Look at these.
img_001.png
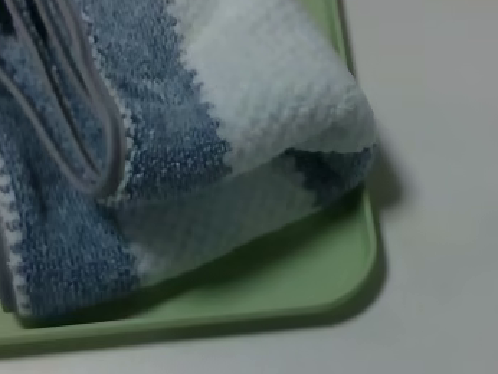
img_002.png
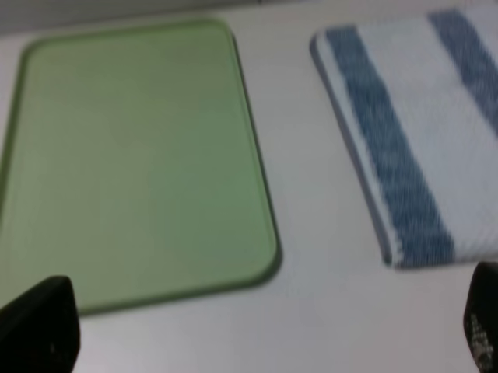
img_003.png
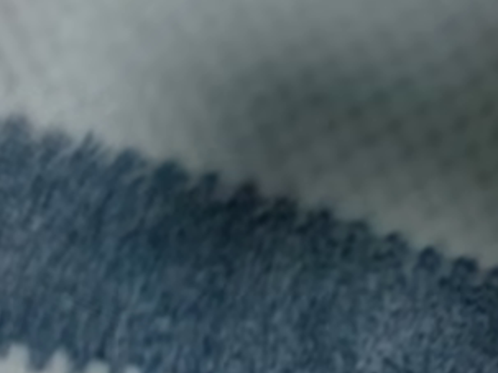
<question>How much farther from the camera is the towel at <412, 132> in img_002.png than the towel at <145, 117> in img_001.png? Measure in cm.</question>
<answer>14.7 cm.</answer>
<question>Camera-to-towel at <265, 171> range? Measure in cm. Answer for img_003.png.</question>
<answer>20.9 cm.</answer>
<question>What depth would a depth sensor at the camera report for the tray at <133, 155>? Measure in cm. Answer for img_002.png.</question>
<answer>49.3 cm.</answer>
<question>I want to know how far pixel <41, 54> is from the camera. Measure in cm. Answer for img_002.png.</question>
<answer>59.9 cm.</answer>
